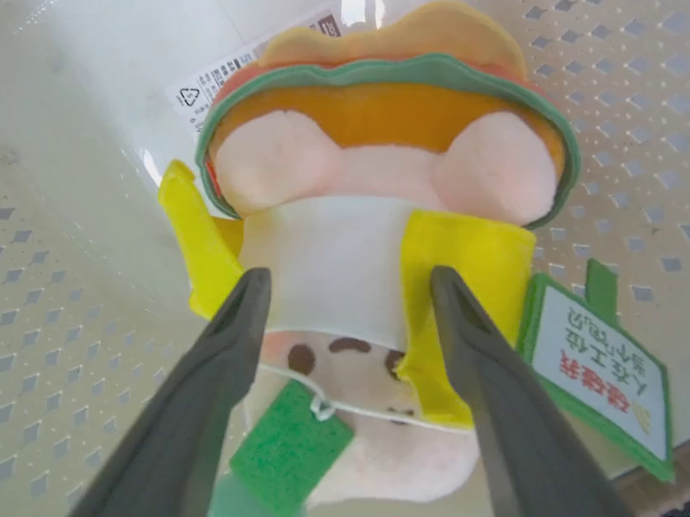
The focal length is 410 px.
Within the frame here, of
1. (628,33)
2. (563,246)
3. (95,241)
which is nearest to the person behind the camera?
(628,33)

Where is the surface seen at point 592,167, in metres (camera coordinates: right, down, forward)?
(0.107, -0.039, 0.169)

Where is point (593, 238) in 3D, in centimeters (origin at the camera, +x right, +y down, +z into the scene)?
(10.2, -0.8, 16.3)

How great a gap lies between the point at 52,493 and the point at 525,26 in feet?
0.902

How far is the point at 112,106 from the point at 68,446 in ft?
0.526

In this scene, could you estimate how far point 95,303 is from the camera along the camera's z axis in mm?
208

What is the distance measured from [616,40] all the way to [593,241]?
0.077 metres

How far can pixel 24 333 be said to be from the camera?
0.571 feet

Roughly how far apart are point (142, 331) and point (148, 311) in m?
0.013

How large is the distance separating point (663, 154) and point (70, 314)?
0.851 feet

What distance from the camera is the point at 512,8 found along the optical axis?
18.0 centimetres

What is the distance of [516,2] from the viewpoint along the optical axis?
177 millimetres

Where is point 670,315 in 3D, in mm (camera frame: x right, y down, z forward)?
(106, 19, 126)

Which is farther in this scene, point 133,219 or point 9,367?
point 133,219

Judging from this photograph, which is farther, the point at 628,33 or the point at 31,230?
the point at 31,230

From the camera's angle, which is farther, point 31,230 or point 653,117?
point 31,230

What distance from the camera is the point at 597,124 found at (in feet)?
0.535

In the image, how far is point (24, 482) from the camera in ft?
0.482

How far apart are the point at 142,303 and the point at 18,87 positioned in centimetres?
12.2

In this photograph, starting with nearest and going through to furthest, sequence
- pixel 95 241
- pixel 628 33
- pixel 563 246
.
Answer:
1. pixel 628 33
2. pixel 563 246
3. pixel 95 241

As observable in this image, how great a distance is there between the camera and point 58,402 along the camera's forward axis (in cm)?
17.1

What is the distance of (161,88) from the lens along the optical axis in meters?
0.205

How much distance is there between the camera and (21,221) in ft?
0.629
